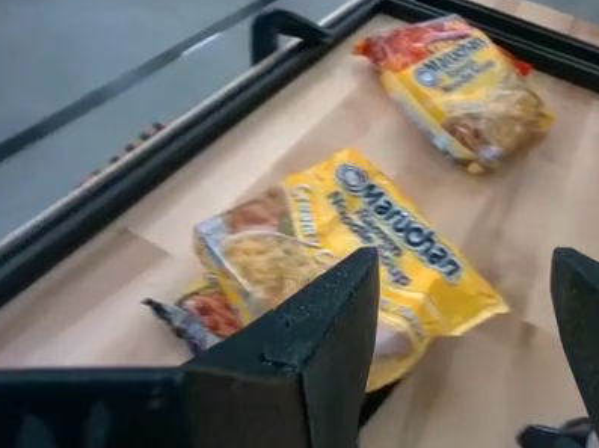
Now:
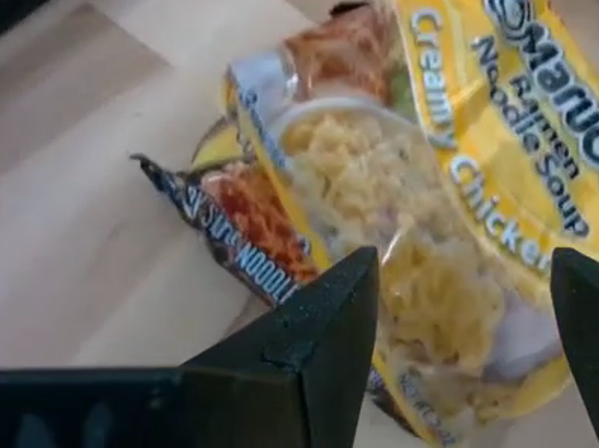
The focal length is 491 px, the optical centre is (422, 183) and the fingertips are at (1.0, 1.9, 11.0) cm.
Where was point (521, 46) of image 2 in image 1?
[361, 195]
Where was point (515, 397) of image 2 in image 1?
[376, 372]
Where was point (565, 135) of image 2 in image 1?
[392, 235]
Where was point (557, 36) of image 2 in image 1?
[387, 188]
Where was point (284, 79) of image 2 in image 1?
[223, 225]
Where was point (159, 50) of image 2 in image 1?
[164, 247]
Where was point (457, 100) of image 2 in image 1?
[320, 223]
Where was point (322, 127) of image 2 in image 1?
[242, 244]
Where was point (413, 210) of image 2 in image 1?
[293, 277]
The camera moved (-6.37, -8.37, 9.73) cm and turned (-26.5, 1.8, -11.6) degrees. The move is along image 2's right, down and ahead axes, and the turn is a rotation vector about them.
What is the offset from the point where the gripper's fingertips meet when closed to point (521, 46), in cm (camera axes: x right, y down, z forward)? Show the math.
Match in image 1: (361, 195)
Lens distortion: small
Without the rotation = (361, 195) rotated by (26.5, -1.8, 11.6) degrees = (361, -62)
Disparity in x = 361 - 521 = -160 px
Pixels from centre = 361 - 422 = -61 px
Depth = (focal length × move right - pixels from centre × move ahead) / disparity = (491 × (-6.37) - (-61) × 9.73) / (-160) = (-3127.67 - (-593.53)) / (-160) = -2534.14 / (-160) = 15.8 cm
Right of the camera = (x - centre x) × depth / focal length = (521 - 422) × 15.8 / 491 = 3.2 cm
Down from the camera = (y - centre y) × depth / focal length = (46 - 183) × 15.8 / 491 = -4.4 cm
From the fingertips = (right, down, depth) - fingertips = (3.2, -4.4, 15.8) - (1.0, 1.9, 11.0) = (2.2, -6.3, 4.8) cm
Between the fingers? no
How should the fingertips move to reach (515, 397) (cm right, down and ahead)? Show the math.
Match in image 1: (376, 372)
Lens distortion: small
Without the rotation = (376, 372) rotated by (26.5, -1.8, 11.6) degrees = (351, 124)
Disparity in y = 124 - 397 = -273 px
Pixels from centre = 124 - 183 = -59 px
Depth = (focal length × move down - pixels from centre × move ahead) / disparity = (491 × (-8.37) - (-59) × 9.73) / (-273) = (-4109.67 - (-574.07)) / (-273) = -3535.6 / (-273) = 13.0 cm
Right of the camera = (x - centre x) × depth / focal length = (515 - 422) × 13.0 / 491 = 2.5 cm
Down from the camera = (y - centre y) × depth / focal length = (397 - 183) × 13.0 / 491 = 5.7 cm
From the fingertips = (right, down, depth) - fingertips = (2.5, 5.7, 13.0) - (1.0, 1.9, 11.0) = (1.5, 3.8, 2.0) cm
Between the fingers? no
